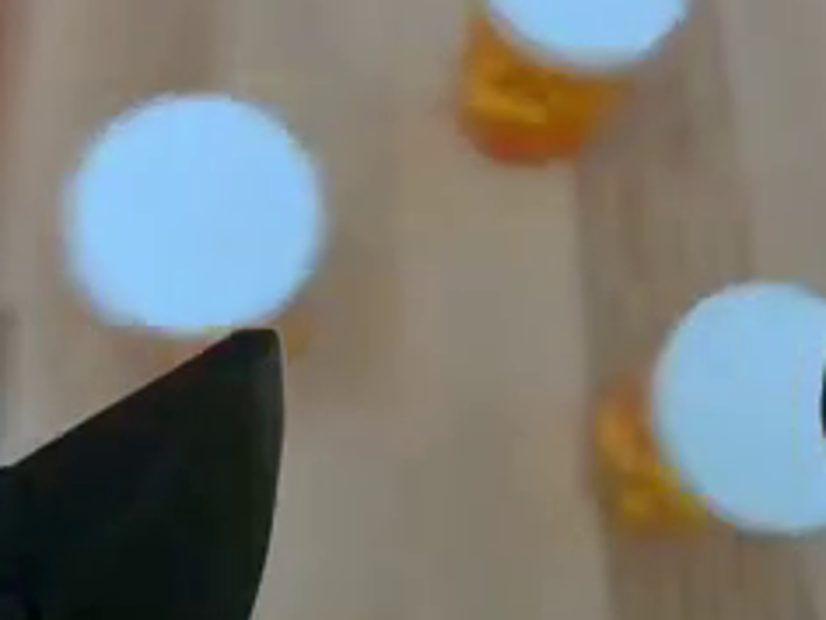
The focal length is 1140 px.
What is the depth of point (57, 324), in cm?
25.5
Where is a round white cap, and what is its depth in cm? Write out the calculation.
Position in the image: (194, 190)
Endpoints: (64, 215), (323, 215)
Size in the image = 323 - 64 = 259 px
Actual size ≈ 4.5 cm
Distance = focal length · actual size / size in the image = 1140 · 4.5 / 259 = 19.8 cm
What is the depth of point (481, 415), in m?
0.262
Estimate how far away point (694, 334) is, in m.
0.207
